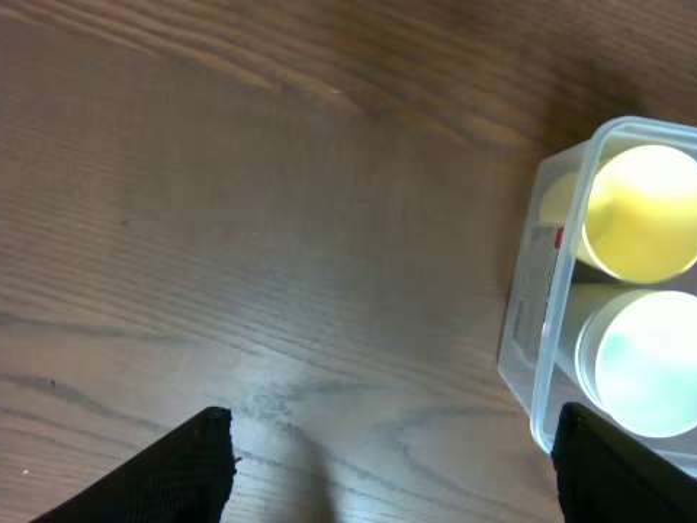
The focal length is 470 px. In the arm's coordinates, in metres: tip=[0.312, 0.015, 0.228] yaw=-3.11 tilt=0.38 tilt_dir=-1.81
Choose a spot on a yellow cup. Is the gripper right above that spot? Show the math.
Yellow cup: at (649, 224)
Spot straight below the gripper: (346, 280)
Error right in the image ≈ 0.188 m
Error up in the image ≈ 0.041 m
Image right, in the arm's axes = (cos(yaw), sin(yaw)) = (cos(-3.11), sin(-3.11)) = (-1.000, -0.032)
Image up, in the arm's axes = (-sin(yaw), cos(yaw)) = (0.032, -1.000)
Move = error right * image right + error up * image up = 0.188 * (-1.000, -0.032) + 0.041 * (0.032, -1.000) = (-0.187, -0.047) m
Target = tip + move = (0.312, 0.015) + (-0.187, -0.047) = (0.125, -0.032) m
Length of the move = sqrt((-0.187)^2 + (-0.047)^2) = 0.193 m
Lined up (within 0.02 m)? 0.193 >= 0.02, so no
